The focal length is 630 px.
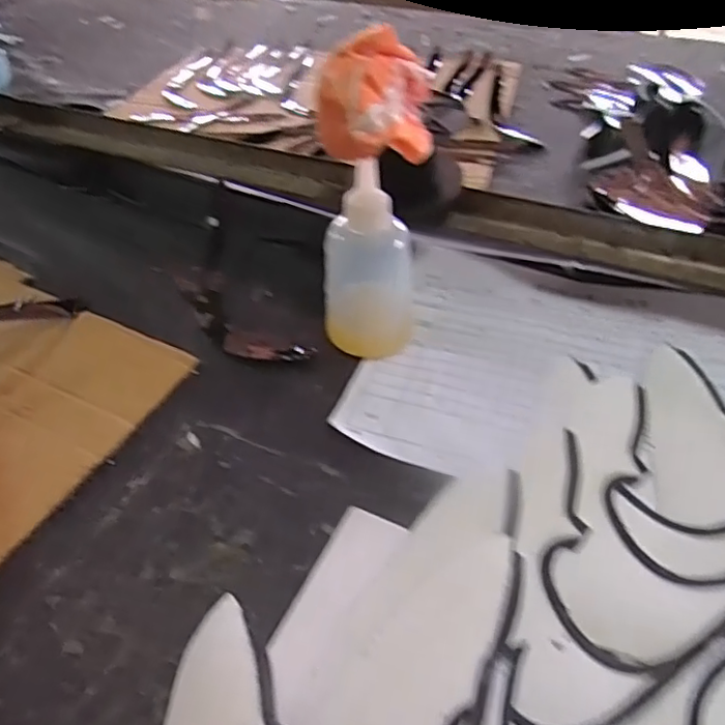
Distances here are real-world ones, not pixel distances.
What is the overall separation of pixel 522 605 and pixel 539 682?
3.7 cm

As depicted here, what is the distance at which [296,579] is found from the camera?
347mm

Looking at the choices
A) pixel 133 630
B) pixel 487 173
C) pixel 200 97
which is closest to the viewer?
pixel 133 630

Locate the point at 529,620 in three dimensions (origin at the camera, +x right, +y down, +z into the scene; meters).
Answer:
(0.084, 0.130, 0.316)

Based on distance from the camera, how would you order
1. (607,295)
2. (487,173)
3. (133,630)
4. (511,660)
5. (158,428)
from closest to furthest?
1. (511,660)
2. (133,630)
3. (158,428)
4. (607,295)
5. (487,173)

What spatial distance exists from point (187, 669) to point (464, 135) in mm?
611

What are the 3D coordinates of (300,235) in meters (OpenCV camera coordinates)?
(-0.055, -0.114, 0.563)

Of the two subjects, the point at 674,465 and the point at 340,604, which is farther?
the point at 674,465

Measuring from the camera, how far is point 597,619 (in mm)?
317

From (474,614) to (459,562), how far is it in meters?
0.030

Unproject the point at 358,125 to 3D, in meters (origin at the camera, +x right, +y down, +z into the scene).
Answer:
(-0.002, -0.128, 0.338)

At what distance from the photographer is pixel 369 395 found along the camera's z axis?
1.448 feet

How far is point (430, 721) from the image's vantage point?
0.285 metres

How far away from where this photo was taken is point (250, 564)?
1.161 feet

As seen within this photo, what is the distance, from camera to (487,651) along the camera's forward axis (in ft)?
0.994

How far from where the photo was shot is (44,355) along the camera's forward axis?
0.485 meters

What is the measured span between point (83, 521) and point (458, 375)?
264 mm

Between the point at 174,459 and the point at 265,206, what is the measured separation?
0.884 ft

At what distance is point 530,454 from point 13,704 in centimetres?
31.0

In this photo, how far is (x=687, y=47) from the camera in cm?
84.7

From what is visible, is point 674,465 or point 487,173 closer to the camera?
point 674,465

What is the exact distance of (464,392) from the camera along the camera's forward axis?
1.445 ft

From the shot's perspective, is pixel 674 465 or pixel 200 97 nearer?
pixel 674 465
